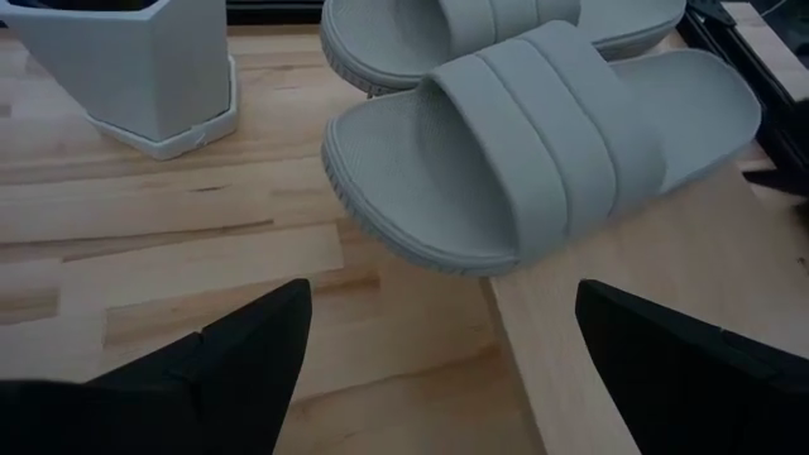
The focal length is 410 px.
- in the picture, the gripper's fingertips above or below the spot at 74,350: above
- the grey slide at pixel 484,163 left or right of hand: right
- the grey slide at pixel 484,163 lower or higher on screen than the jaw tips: higher
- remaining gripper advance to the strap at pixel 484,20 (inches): 5
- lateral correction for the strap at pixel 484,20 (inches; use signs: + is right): 1
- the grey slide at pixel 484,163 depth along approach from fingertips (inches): 4
